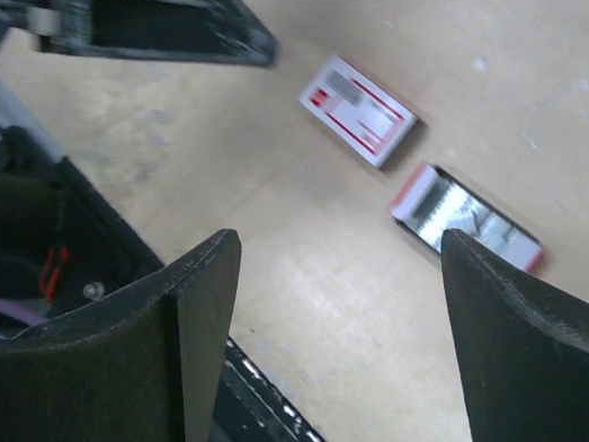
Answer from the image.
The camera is 27.0 centimetres above the tabletop.
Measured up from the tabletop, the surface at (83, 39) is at 15.8 centimetres.
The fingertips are 13.3 centimetres off the tabletop.
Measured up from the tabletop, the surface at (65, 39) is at 16.2 centimetres.
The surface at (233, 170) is 0.0 centimetres above the tabletop.
